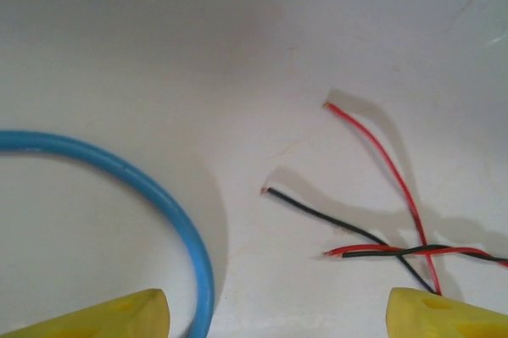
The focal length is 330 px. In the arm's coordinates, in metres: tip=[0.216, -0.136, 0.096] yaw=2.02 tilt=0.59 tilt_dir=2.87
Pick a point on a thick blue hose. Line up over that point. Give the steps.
Thick blue hose: pixel (23, 141)
Where the gripper would land: (213, 249)
Offset right in the image ~ -0.078 m
Offset up in the image ~ 0.052 m
Image right, in the arm's axes = (cos(yaw), sin(yaw)) = (cos(2.02), sin(2.02)) = (-0.434, 0.901)
Image up, in the arm's axes = (-sin(yaw), cos(yaw)) = (-0.901, -0.434)
Move = offset right * image right + offset up * image up = -0.078 * (-0.434, 0.901) + 0.052 * (-0.901, -0.434) = (-0.013, -0.093) m
Goal = tip + move = (0.216, -0.136) + (-0.013, -0.093) = (0.203, -0.229) m
Length of the move = sqrt((-0.013)**2 + (-0.093)**2) = 0.094 m
Lined up before moving (within 0.02 m)? 0.094 >= 0.02, so no
